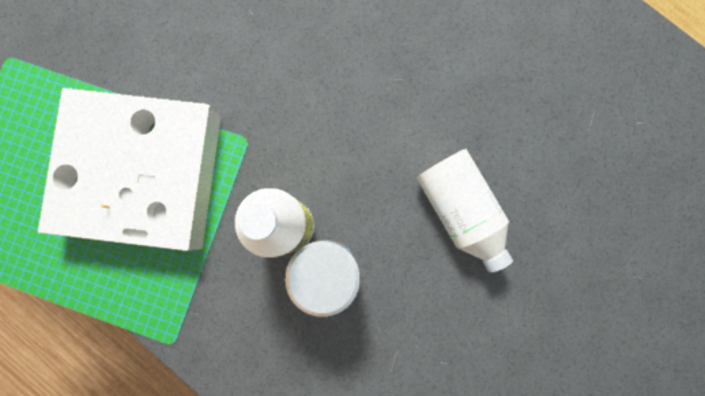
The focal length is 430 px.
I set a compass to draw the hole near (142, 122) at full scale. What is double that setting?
about 3.1 cm

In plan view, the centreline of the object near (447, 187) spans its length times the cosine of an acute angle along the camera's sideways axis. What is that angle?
about 61°

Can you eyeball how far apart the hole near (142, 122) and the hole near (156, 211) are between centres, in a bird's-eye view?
about 10.6 cm

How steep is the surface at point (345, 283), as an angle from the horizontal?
about 0°

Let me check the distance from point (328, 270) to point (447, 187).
about 16.3 cm

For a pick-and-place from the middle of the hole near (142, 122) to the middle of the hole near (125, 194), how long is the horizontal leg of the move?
about 8.7 cm

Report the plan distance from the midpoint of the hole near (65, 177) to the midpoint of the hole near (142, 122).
about 10.9 cm

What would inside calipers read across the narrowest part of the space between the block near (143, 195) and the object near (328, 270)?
about 12.2 cm

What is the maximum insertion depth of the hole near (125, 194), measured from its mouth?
about 0.8 cm

